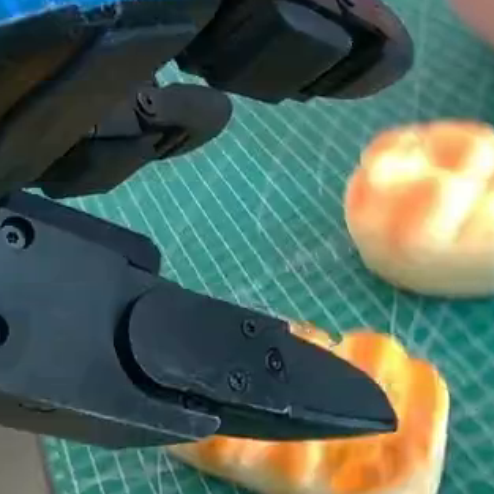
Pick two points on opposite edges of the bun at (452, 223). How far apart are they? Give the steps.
Physical size ~ 7.4 cm
Edges: (452, 122), (452, 295)
Size in the image = 295 - 122 = 173 px
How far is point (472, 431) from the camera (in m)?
0.221
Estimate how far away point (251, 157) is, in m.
0.352
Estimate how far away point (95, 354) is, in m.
0.082
